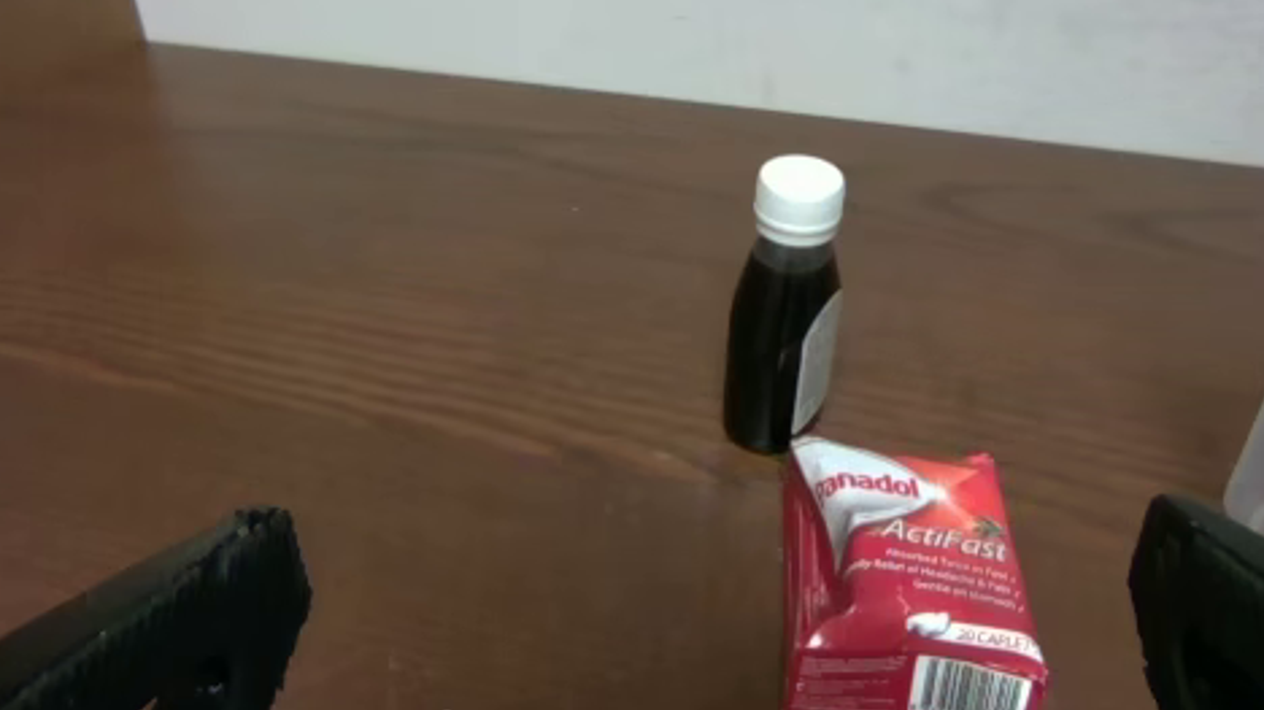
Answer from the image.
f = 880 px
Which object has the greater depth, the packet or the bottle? The bottle.
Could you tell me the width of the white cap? 2.8 cm.
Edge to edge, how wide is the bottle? 3.7 cm.
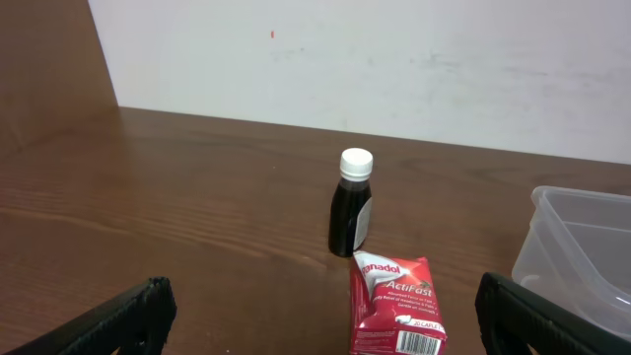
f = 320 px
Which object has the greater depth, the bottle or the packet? The bottle.
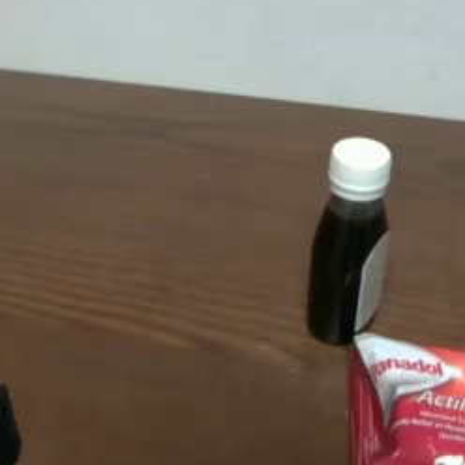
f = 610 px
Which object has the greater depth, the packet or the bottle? The bottle.
